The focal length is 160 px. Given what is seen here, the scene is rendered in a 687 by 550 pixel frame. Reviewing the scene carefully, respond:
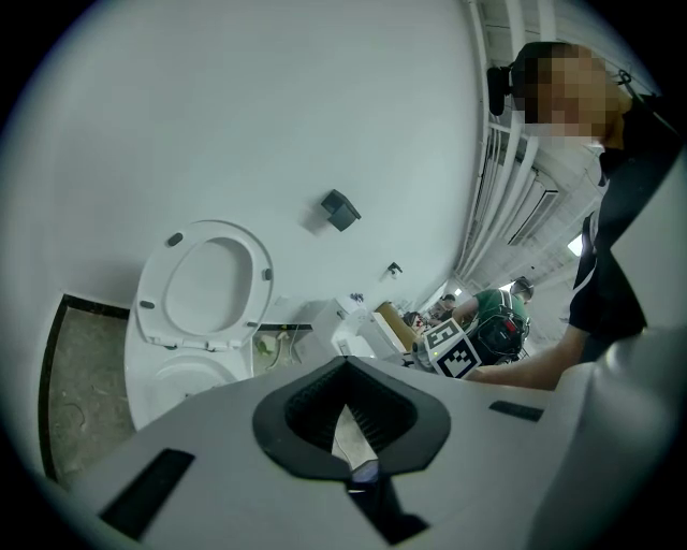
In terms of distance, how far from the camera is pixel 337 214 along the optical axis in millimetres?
759

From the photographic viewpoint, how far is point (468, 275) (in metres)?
4.408

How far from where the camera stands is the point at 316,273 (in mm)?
1126

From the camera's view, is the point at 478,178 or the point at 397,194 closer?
the point at 397,194

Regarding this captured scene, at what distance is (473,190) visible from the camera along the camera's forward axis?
183.2cm

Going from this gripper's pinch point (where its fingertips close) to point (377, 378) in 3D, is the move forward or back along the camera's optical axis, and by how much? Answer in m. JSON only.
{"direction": "back", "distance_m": 0.036}

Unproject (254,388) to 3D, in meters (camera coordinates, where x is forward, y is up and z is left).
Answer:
(0.062, -0.056, 0.043)

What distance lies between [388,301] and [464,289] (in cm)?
408.2

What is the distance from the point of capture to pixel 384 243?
138.2cm

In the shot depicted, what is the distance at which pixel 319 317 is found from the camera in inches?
48.42

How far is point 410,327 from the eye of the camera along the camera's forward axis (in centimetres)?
248.0

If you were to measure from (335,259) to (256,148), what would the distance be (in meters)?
0.821

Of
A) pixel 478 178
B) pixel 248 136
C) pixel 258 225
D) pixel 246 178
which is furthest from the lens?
pixel 478 178

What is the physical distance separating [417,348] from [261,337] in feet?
3.715

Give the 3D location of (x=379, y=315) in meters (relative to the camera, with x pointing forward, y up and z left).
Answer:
(2.259, -0.626, -0.512)

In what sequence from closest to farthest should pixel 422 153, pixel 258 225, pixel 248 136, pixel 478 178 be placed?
pixel 248 136 < pixel 258 225 < pixel 422 153 < pixel 478 178

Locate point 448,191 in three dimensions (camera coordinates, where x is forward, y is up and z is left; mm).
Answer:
(1442, 858, -1108)

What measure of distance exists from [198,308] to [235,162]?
0.513 meters

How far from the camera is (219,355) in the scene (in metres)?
0.448

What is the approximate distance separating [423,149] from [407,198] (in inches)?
14.83

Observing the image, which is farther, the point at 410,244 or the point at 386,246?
the point at 410,244

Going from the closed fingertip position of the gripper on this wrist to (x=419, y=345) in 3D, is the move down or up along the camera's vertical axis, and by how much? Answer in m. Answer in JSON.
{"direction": "down", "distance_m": 0.075}

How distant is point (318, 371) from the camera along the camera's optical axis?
0.274 ft

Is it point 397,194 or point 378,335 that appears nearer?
point 397,194

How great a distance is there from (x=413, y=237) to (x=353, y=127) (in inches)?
51.05

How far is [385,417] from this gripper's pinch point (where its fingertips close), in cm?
5.2

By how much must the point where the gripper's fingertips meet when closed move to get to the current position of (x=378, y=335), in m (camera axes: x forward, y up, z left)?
(1.781, -0.733, -0.416)
